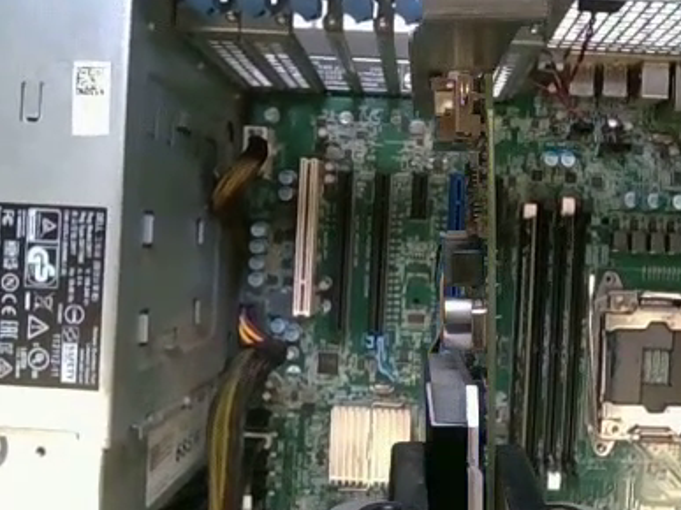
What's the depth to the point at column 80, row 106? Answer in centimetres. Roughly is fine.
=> Roughly 25 centimetres.
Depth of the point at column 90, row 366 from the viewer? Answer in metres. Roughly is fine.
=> Roughly 0.26 metres.
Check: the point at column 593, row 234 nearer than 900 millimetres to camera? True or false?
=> True.
